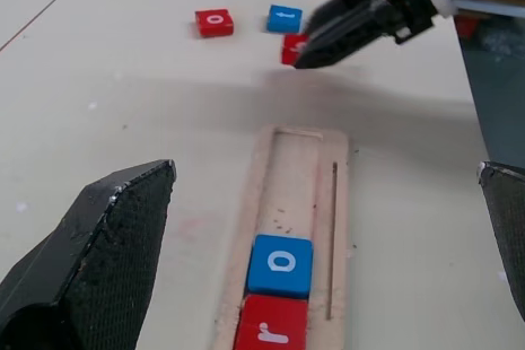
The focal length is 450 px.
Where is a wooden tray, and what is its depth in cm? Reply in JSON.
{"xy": [298, 166], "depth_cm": 27.7}
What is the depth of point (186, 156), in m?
0.27
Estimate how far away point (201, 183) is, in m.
0.26
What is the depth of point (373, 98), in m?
0.34
